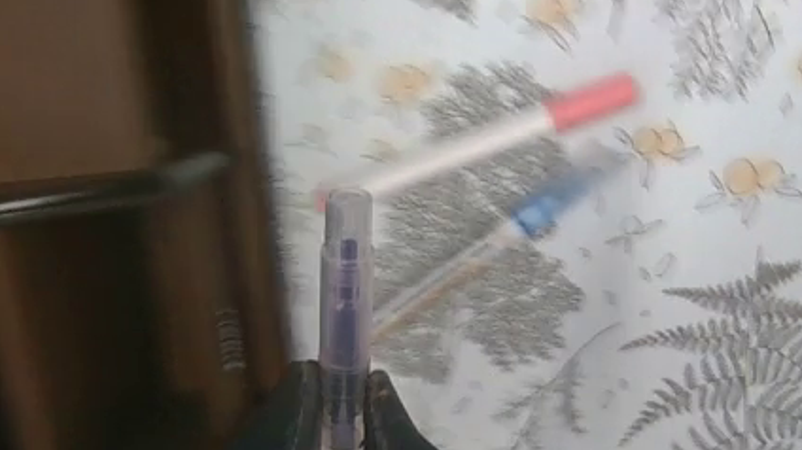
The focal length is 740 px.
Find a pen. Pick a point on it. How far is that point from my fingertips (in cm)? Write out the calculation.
Where the fingertips would meet: at (337, 384), depth ~ 14.9 cm
Pen: at (589, 103), depth ~ 26.5 cm
Forward = object depth - fingertip depth = 26.5 - 14.9 = 11.6 cm
Right of the fingertips ~ 8.9 cm
Down from the fingertips ~ -8.7 cm
Straight-line distance = sqrt(forward**2 + right**2 + down**2) = sqrt(11.6**2 + 8.9**2 + (-8.7)**2) = 17.0 cm
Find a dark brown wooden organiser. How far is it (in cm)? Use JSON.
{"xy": [21, 297], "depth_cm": 21.6}
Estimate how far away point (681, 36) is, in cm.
25.9
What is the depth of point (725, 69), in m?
0.260
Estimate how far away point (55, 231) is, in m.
0.233
